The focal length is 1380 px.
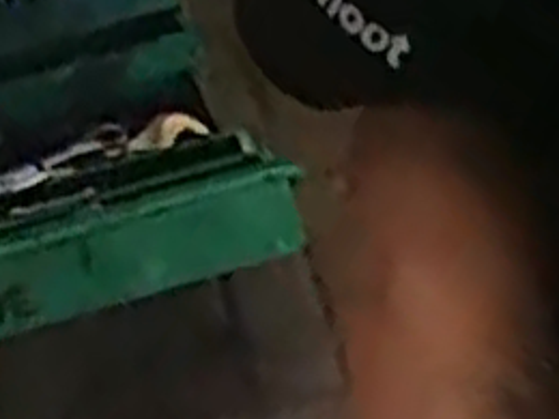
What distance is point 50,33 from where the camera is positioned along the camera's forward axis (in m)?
1.527

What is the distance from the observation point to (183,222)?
1.370 meters

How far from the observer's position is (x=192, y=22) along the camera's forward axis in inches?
65.11

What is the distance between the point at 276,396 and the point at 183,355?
4.49 inches

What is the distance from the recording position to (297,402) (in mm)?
1521

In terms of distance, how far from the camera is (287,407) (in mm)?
1519

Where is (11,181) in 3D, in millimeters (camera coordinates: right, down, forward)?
(-295, -31, 1504)

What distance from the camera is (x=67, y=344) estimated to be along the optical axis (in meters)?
1.417

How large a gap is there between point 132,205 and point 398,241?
0.993 metres

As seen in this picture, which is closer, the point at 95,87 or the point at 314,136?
the point at 314,136

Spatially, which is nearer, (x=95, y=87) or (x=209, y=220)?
(x=209, y=220)

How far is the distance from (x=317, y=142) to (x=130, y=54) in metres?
0.296

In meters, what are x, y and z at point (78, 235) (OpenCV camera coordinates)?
(-0.194, 0.025, 1.324)

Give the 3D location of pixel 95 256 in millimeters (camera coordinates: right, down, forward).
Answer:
(-181, 47, 1348)

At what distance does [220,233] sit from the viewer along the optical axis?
141.0 centimetres

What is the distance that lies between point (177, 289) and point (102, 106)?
238 millimetres

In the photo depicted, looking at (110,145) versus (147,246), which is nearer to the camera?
(147,246)

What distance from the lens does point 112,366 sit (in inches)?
56.76

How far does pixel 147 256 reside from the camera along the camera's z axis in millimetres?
1387

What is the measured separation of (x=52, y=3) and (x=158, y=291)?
35.0 centimetres

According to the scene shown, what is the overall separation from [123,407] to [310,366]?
0.746 ft
